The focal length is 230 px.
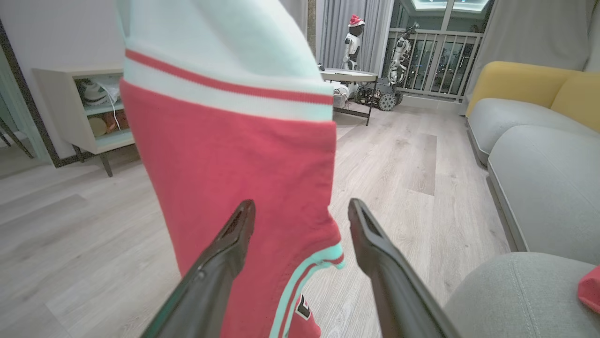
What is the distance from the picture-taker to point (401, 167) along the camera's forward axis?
150.5 centimetres

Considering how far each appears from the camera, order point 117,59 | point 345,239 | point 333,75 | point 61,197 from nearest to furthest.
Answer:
point 345,239 < point 61,197 < point 117,59 < point 333,75

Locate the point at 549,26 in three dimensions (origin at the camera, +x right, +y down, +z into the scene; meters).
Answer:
(2.717, -1.559, 2.402)

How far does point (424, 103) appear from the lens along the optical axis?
11.132 feet

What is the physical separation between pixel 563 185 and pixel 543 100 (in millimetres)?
2050

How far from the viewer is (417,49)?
3454 mm

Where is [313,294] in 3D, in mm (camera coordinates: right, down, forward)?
(41, 362, 678)

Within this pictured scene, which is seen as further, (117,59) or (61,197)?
(117,59)

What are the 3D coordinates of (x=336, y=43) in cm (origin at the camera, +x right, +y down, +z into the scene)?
(52.9, -181.4, 337.0)

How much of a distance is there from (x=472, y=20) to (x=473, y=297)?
400.8 cm

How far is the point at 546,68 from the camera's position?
2.02 meters

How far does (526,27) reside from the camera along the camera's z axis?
2537 mm

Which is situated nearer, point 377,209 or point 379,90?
point 377,209

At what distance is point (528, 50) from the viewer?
100.61 inches

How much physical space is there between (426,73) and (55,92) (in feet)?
13.21

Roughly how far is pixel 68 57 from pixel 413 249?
1.91 metres

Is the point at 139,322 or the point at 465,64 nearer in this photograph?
the point at 139,322

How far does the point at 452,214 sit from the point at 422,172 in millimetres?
425

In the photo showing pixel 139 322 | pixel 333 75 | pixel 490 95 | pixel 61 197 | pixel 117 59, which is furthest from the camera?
pixel 490 95

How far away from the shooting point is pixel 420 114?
2.96 m

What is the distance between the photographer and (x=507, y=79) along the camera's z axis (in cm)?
216.5

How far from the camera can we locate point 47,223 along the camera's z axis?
874 millimetres

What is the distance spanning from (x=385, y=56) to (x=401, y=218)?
322.8 centimetres
